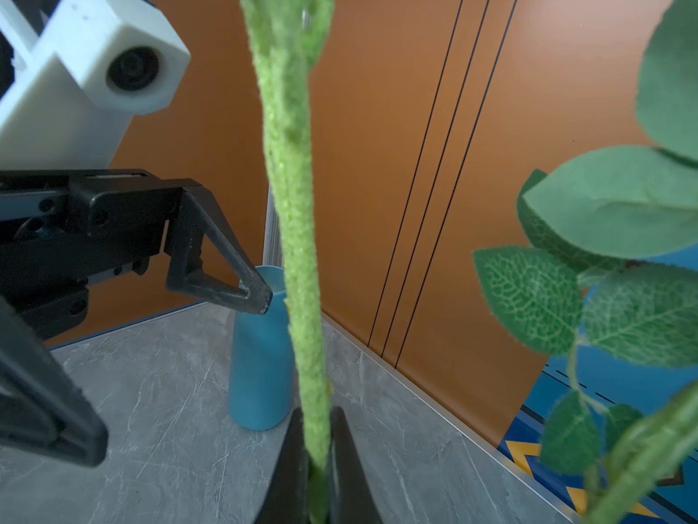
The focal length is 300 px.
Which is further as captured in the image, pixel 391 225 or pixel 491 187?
pixel 391 225

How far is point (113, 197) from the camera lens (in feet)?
0.404

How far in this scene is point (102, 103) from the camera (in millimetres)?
92

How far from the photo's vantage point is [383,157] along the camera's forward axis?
56.1 cm

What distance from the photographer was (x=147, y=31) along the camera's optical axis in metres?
0.086

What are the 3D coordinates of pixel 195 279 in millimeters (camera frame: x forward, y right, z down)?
(180, -99, 10)

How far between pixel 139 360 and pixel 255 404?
0.241m

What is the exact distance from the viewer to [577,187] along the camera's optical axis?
0.304 feet

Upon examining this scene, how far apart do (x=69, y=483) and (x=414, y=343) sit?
538 mm

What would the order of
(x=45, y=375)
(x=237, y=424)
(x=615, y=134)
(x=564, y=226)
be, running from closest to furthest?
(x=45, y=375) → (x=564, y=226) → (x=615, y=134) → (x=237, y=424)

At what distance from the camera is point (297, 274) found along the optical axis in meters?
0.060

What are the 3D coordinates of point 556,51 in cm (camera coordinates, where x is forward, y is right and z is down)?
(38.4, 25.3, -24.4)

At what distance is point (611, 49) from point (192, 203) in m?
0.471

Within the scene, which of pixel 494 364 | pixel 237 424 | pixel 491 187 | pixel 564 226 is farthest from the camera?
pixel 494 364

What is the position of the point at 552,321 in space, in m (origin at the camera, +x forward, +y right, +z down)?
(0.099, 0.062, 0.017)

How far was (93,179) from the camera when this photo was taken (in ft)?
0.407

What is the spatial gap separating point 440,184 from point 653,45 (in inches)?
17.03

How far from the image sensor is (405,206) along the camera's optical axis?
0.554m

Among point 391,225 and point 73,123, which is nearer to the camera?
point 73,123

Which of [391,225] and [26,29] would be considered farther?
[391,225]

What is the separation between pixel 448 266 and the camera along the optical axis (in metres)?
0.525

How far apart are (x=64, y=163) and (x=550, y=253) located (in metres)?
0.195

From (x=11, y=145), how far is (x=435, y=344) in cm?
58.1
